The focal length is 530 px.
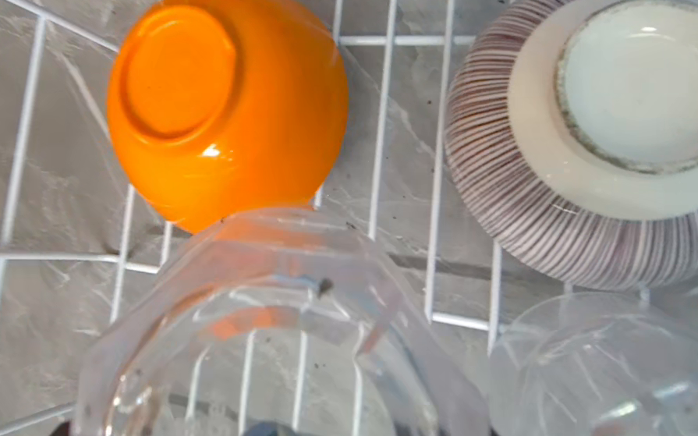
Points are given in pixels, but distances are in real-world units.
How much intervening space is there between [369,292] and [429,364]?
0.043 ft

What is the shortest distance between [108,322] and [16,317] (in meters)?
0.067

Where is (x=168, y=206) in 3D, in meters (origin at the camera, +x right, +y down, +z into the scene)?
(-0.078, -0.005, 0.217)

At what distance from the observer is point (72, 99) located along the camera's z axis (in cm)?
30.1

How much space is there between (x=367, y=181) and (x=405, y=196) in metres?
0.019

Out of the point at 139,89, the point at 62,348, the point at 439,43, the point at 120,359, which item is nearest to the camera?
the point at 120,359

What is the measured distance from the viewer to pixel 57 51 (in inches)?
11.98

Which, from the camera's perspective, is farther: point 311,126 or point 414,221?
point 414,221

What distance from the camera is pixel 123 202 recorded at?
28.9cm

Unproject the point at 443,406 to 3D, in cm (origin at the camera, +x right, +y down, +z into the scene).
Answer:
(1.3, 2.5, 8.4)

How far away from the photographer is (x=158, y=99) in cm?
19.7

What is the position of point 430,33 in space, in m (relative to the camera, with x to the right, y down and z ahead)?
(0.038, -0.085, 0.257)

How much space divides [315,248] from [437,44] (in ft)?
0.646

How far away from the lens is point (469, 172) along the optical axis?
0.194 metres

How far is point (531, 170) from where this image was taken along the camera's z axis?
0.582ft

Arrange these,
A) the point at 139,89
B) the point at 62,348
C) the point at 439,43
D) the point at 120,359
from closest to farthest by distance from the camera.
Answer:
1. the point at 120,359
2. the point at 139,89
3. the point at 439,43
4. the point at 62,348

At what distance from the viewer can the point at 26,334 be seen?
0.299 metres

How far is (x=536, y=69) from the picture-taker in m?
0.171

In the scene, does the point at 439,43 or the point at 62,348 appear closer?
the point at 439,43

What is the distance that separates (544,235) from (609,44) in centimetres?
5.9

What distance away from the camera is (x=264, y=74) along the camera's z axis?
194 millimetres

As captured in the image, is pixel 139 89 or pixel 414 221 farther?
pixel 414 221

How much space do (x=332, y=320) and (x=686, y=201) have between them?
136mm
